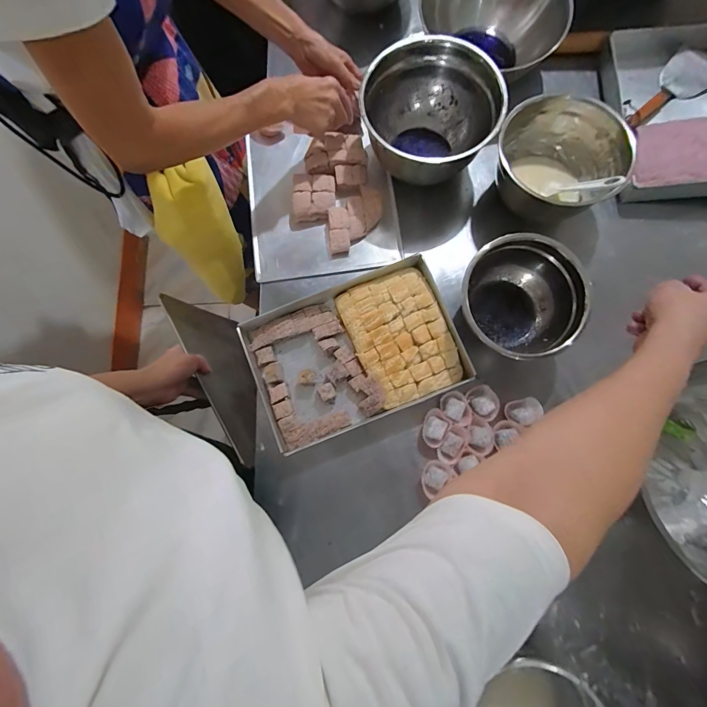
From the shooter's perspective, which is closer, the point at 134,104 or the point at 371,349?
the point at 134,104

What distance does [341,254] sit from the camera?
0.588 meters

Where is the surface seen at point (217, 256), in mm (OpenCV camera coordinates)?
(-254, -181, 649)

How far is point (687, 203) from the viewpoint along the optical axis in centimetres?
60.7

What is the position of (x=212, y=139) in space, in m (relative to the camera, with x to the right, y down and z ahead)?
(-0.180, -0.273, 0.441)

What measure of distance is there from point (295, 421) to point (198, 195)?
383mm

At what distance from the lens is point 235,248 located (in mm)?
644

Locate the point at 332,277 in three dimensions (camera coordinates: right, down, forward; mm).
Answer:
(-35, -128, 587)

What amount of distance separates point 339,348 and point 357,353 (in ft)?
0.098

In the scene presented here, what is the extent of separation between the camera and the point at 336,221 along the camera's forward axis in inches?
22.68

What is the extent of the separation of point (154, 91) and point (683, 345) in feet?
2.275

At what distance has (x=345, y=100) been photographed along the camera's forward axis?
0.538m

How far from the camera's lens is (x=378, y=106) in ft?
1.960

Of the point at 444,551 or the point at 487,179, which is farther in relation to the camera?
the point at 487,179

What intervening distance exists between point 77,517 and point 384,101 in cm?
68.7

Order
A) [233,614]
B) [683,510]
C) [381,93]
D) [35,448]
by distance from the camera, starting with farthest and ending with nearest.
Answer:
[381,93] > [683,510] > [35,448] > [233,614]

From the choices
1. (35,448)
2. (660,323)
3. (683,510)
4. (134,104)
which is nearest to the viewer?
(35,448)

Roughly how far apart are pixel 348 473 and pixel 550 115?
651 mm

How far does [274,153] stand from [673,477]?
838mm

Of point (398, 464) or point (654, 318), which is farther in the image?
point (398, 464)

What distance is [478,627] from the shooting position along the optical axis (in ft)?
0.580

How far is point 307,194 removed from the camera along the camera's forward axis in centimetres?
58.4

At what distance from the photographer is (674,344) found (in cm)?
30.0
